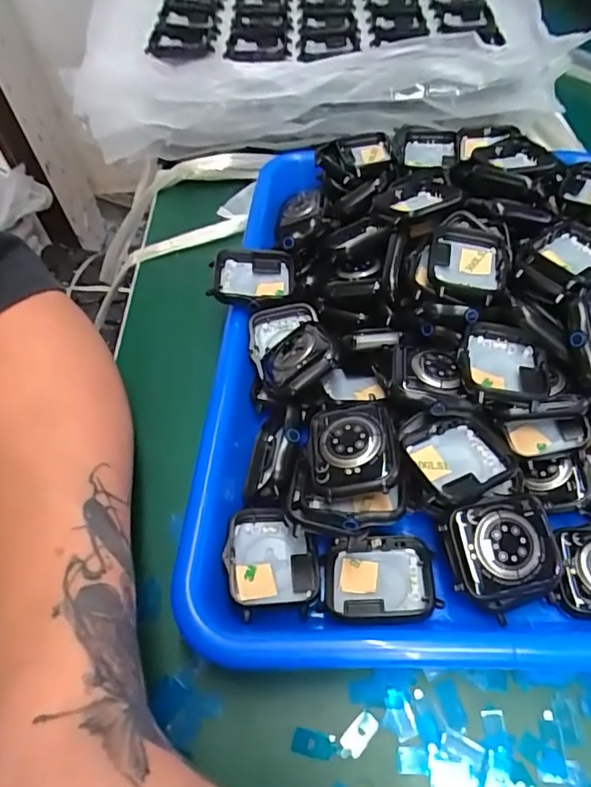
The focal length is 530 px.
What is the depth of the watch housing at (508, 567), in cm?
20.5
